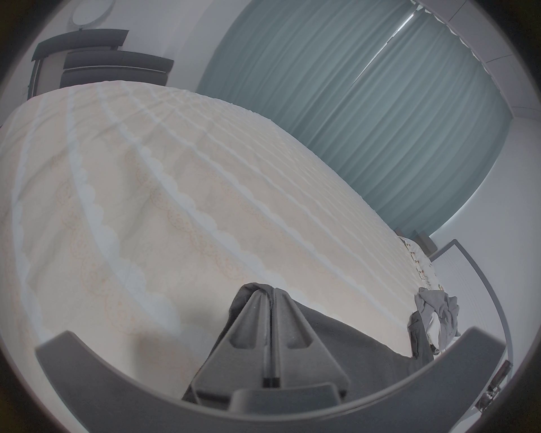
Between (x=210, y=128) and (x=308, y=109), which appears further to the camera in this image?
(x=308, y=109)

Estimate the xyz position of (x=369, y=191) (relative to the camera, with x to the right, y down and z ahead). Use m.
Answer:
(0.959, -0.244, 1.232)

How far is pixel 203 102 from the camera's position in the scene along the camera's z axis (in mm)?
410

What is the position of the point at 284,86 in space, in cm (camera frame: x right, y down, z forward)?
(13.9, -124.3, 110.3)

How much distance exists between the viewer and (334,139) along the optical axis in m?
1.16

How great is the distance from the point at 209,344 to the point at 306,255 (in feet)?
0.46

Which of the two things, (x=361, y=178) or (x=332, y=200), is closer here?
(x=332, y=200)

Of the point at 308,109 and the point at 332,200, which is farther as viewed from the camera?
the point at 308,109

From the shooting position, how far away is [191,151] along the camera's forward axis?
0.18 meters

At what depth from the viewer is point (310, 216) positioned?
0.831 feet

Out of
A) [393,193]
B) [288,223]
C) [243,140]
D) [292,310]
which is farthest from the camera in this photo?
[393,193]

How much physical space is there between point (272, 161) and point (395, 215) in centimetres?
158.3

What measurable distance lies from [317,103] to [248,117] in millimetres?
913

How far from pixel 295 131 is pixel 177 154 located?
1.36 metres

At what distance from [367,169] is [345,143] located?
0.31 meters

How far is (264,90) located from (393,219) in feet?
6.12

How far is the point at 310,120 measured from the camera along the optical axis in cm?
116.7

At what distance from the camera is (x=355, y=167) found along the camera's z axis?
1.19m

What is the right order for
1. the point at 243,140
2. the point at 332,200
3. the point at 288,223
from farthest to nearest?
the point at 332,200
the point at 243,140
the point at 288,223

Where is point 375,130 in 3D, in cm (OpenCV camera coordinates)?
(92.9, -75.6, 99.7)

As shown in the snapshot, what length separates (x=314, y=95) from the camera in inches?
41.62

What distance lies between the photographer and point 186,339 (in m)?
0.06

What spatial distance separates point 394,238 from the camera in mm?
782
